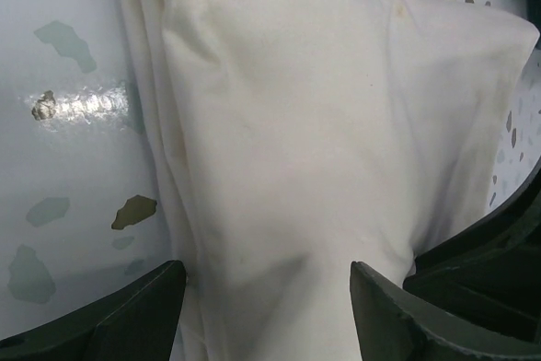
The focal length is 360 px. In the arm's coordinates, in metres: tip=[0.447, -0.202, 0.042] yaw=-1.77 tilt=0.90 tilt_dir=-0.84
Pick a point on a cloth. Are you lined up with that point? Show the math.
Cloth: at (326, 121)
Where the gripper would land if lowered straight down: (263, 267)
Offset right in the picture ≈ 0.038 m
Offset up in the picture ≈ 0.062 m
Picture right, in the arm's axes = (cos(yaw), sin(yaw)) = (cos(-1.77), sin(-1.77)) = (-0.198, -0.980)
Picture up, in the arm's axes = (-sin(yaw), cos(yaw)) = (0.980, -0.198)
Move = offset right × picture right + offset up × picture up = 0.038 × (-0.198, -0.980) + 0.062 × (0.980, -0.198) = (0.053, -0.050) m
Goal = tip + move = (0.447, -0.202) + (0.053, -0.050) = (0.500, -0.252) m
Length of the move = √(0.053² + (-0.050)²) = 0.073 m
Lined up (within 0.02 m)? 0.073 ≥ 0.02, so no
